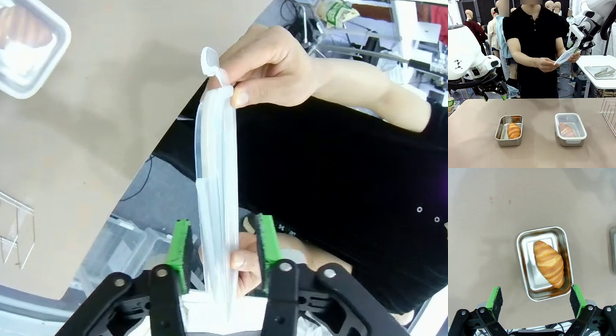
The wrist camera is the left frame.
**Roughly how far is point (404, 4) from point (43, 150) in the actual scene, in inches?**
about 92.9 in

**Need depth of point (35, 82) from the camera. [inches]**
about 12.6 in

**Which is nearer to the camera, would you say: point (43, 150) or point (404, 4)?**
point (43, 150)

